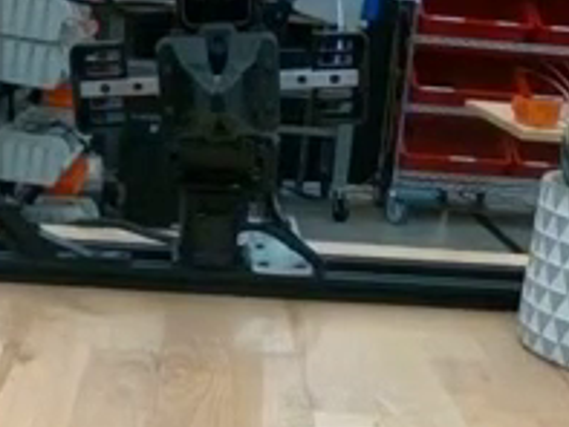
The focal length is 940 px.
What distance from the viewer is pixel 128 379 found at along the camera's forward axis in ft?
1.89

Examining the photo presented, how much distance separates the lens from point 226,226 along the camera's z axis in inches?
29.49

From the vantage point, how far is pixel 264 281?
2.473 ft

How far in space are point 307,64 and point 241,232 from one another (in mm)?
191

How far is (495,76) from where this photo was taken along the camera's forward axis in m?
4.33

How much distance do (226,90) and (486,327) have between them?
12.16 inches

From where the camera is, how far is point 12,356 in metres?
0.60

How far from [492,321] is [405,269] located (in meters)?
0.10

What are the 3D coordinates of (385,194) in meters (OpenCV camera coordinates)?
(0.442, -0.074, 4.220)

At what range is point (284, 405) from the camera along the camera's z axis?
559mm

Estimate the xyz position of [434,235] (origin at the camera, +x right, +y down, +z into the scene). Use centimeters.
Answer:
(58.8, 9.4, 374.5)

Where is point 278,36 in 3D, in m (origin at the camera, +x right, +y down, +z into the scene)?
(-0.005, -0.117, 0.640)

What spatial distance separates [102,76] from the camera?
59.2cm

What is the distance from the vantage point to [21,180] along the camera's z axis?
115.32 inches

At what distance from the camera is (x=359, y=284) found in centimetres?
76.5

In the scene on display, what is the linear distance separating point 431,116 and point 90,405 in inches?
148.81
